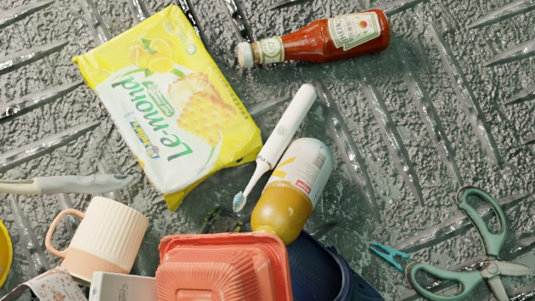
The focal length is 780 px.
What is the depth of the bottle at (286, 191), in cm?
98.4
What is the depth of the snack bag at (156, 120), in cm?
102.8
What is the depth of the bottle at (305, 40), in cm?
105.7
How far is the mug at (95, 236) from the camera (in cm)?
98.5
